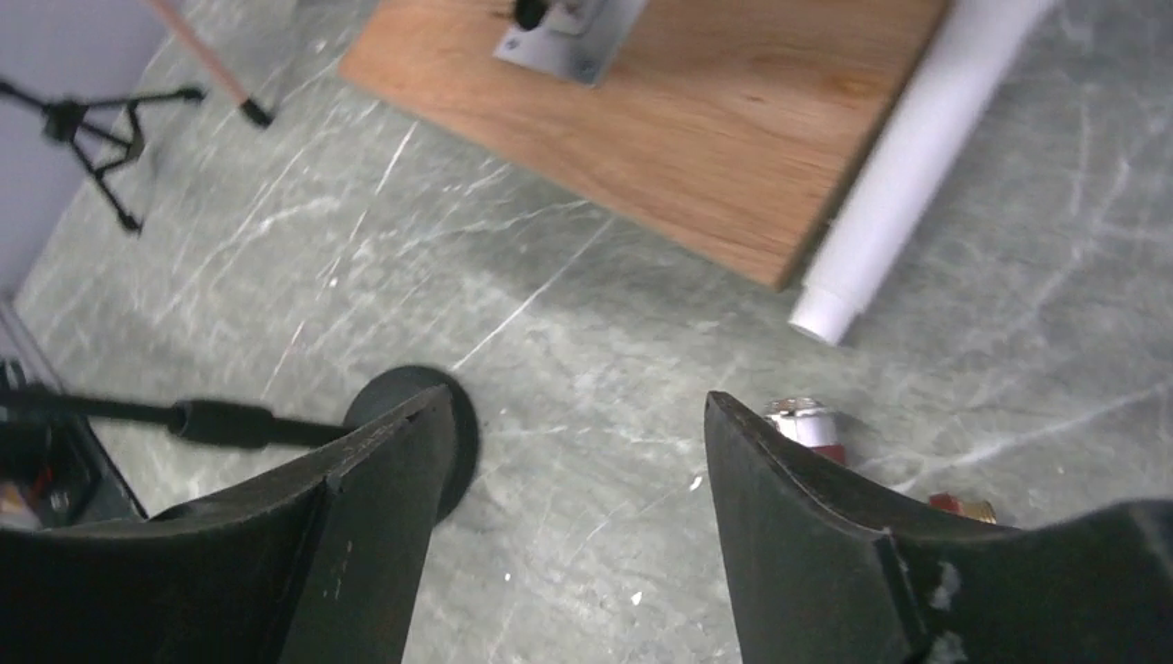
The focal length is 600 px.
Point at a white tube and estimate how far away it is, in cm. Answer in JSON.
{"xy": [910, 180], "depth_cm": 27.6}
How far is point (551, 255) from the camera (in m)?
0.388
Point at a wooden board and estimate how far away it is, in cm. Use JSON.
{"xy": [714, 141], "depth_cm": 34.3}
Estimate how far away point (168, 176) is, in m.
0.638
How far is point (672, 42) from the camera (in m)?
0.373
